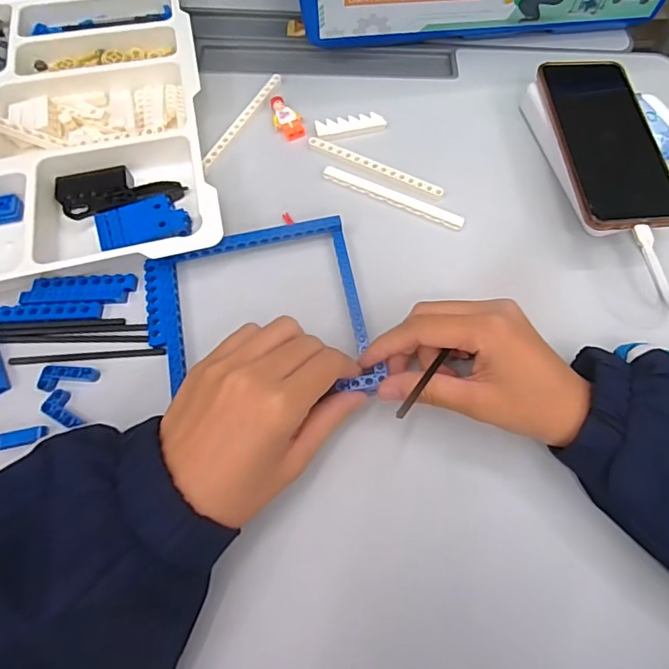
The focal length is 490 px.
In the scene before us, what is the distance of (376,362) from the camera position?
0.301 m

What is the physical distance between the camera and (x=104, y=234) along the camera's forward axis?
356 mm

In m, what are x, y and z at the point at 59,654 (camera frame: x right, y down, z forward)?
(-0.104, 0.120, 0.237)

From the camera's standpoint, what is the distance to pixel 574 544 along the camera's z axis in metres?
0.289

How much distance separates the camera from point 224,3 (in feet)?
1.511

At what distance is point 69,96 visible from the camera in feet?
1.322

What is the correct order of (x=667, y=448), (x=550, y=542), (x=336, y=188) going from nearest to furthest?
(x=667, y=448) < (x=550, y=542) < (x=336, y=188)

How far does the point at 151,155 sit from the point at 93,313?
0.127 meters

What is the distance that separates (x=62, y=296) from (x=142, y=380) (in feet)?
0.267

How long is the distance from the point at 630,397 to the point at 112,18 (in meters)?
0.521

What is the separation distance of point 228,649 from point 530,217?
32.8 cm

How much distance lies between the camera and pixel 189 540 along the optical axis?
24.5 cm

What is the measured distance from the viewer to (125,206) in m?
0.362

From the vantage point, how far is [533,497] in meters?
0.301

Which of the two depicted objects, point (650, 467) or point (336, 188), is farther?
point (336, 188)

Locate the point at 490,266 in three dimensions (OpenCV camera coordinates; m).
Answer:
(0.119, -0.053, 0.355)

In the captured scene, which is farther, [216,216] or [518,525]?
[216,216]

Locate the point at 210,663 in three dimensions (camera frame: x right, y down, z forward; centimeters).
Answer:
(-5.8, 15.9, 29.4)

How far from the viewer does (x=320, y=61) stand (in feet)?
1.425

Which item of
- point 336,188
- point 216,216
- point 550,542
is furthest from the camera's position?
point 336,188

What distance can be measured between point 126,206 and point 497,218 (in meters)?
0.273

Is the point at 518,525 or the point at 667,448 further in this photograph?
the point at 518,525
